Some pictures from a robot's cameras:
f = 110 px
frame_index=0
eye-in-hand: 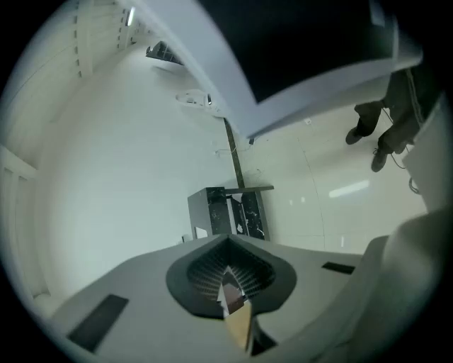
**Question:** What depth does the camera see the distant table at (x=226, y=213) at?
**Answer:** 878 mm.

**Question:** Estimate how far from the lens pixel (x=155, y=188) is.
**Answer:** 1127 mm.

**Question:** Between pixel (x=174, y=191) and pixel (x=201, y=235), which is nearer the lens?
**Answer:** Pixel (x=201, y=235).

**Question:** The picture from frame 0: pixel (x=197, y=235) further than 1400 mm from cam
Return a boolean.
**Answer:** False

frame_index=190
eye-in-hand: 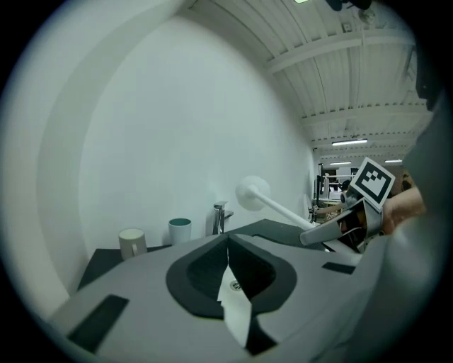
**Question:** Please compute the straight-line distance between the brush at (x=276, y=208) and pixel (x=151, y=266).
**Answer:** 246 mm.

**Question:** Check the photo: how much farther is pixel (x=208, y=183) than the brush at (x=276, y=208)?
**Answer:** 309 mm.

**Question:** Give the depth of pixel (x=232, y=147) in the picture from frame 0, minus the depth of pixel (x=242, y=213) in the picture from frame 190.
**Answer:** 1242 mm.

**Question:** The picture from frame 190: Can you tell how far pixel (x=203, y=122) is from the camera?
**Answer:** 507 mm.

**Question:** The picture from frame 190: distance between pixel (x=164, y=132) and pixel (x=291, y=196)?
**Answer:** 1717 mm.

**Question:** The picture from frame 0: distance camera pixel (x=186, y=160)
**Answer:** 1457 mm.

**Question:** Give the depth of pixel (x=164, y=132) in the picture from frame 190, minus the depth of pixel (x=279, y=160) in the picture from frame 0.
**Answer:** -923 mm.

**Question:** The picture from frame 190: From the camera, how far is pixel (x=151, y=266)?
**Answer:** 45 mm.

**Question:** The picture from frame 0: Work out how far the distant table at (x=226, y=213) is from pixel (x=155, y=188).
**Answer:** 891 mm.

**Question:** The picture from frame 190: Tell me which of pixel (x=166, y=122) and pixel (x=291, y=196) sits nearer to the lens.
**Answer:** Pixel (x=166, y=122).

